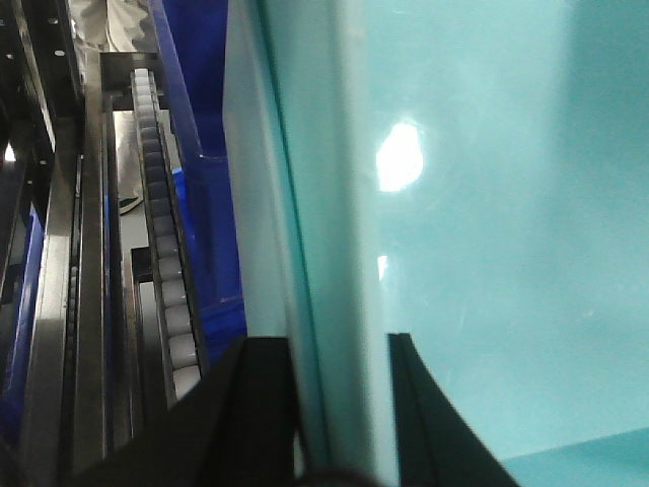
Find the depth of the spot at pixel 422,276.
Approx. 0.199 metres.

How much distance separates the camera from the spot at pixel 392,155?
Approx. 0.192 metres.

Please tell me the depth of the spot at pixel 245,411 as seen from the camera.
Approx. 0.086 metres.

